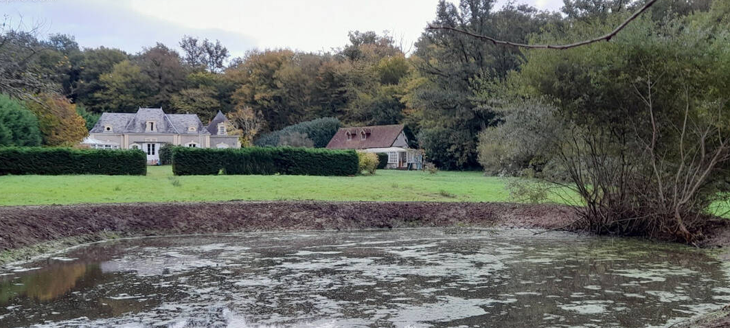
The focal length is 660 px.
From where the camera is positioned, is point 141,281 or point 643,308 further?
point 141,281

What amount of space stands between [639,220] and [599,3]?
3346cm

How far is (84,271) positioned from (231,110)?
207 feet

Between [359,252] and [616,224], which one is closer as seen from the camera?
[359,252]

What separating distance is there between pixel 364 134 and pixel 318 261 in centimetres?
4912

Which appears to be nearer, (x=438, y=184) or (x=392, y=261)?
(x=392, y=261)

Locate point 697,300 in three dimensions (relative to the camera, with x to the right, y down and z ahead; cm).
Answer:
(407, 168, 816)

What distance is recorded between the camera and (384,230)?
17.8m

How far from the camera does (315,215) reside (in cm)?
1808

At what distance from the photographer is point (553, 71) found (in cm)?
1421

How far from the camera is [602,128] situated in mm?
14730

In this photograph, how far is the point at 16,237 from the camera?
12.6 meters

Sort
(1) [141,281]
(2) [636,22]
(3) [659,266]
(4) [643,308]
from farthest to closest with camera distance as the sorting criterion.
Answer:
(2) [636,22], (3) [659,266], (1) [141,281], (4) [643,308]

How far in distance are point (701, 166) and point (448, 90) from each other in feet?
107

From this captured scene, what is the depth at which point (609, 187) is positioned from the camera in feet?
50.1

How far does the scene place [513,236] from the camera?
53.2 ft

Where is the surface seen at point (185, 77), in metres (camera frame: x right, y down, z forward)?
(-20.03, -9.59, 72.57)

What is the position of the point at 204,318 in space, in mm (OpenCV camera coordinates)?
(-1733, 1669, 7087)

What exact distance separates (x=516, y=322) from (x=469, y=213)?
1216 centimetres

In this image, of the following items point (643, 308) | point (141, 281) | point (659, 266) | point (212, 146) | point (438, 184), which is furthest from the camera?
point (212, 146)

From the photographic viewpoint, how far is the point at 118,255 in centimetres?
1236

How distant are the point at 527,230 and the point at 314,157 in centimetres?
1847

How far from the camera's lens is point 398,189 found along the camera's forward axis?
24.2 meters
